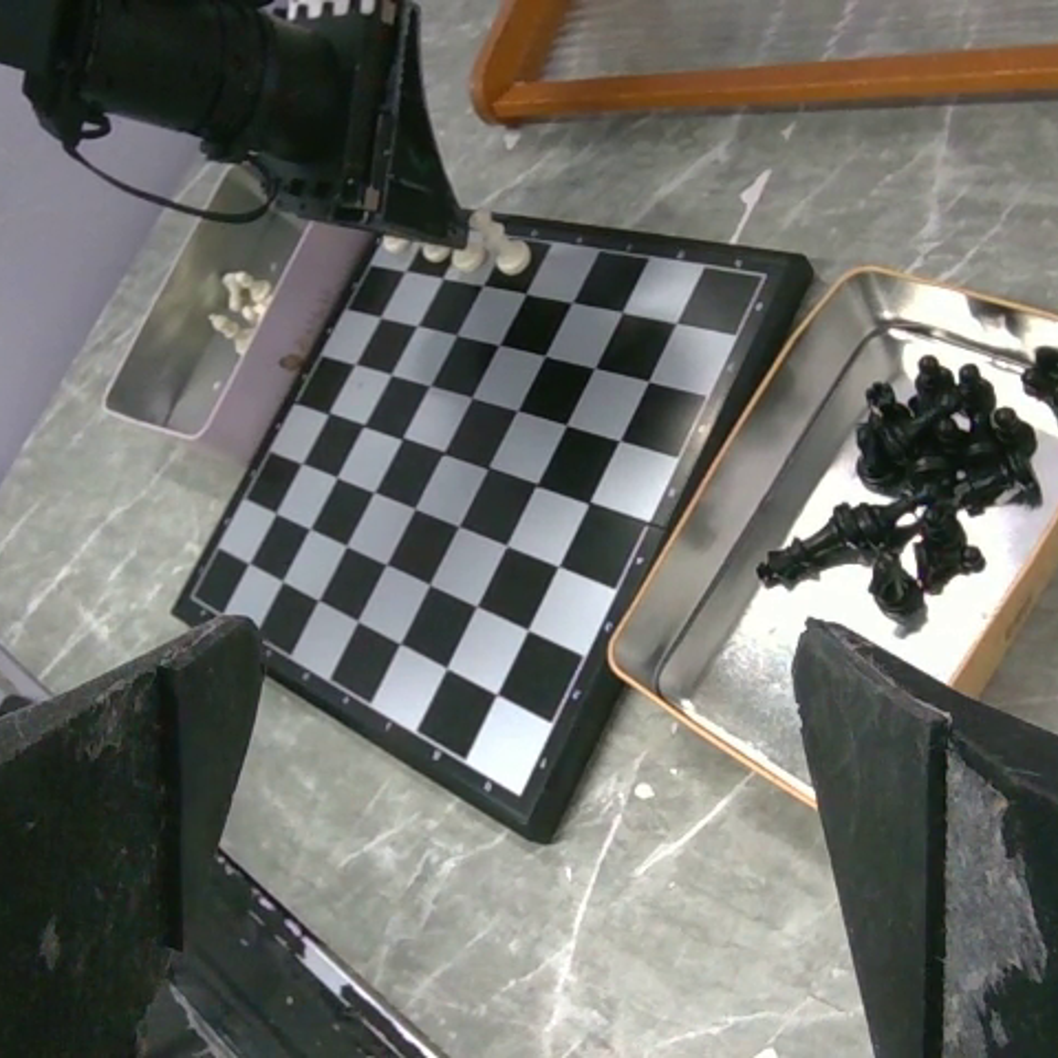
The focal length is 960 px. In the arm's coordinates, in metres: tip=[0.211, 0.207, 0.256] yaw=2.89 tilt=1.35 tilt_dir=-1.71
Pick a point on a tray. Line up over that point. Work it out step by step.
Tray: at (704, 644)
Going straight down, the gripper lands at: (866, 837)
Gap right in the image ≈ -0.056 m
Gap up in the image ≈ 0.082 m
Image right, in the arm's axes = (cos(yaw), sin(yaw)) = (cos(2.89), sin(2.89)) = (-0.969, 0.249)
Image up, in the arm's axes = (-sin(yaw), cos(yaw)) = (-0.249, -0.969)
Move = gap right × image right + gap up × image up = -0.056 × (-0.969, 0.249) + 0.082 × (-0.249, -0.969) = (0.034, -0.093) m
New position = tip + move = (0.211, 0.207) + (0.034, -0.093) = (0.245, 0.114) m
Distance to move = √(0.034² + (-0.093)²) = 0.099 m
Lined up to begin with (within 0.02 m)? 0.099 ≥ 0.02, so no
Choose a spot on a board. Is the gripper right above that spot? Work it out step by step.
Board: at (514, 402)
Going straight down, the gripper lands at: (866, 837)
Gap right in the image ≈ -0.140 m
Gap up in the image ≈ 0.217 m
Image right, in the arm's axes = (cos(yaw), sin(yaw)) = (cos(2.89), sin(2.89)) = (-0.969, 0.249)
Image up, in the arm's axes = (-sin(yaw), cos(yaw)) = (-0.249, -0.969)
Move = gap right × image right + gap up × image up = -0.140 × (-0.969, 0.249) + 0.217 × (-0.249, -0.969) = (0.082, -0.245) m
New position = tip + move = (0.211, 0.207) + (0.082, -0.245) = (0.293, -0.038) m
Distance to move = √(0.082² + (-0.245)²) = 0.258 m
Lined up (within 0.02 m)? 0.258 ≥ 0.02, so no
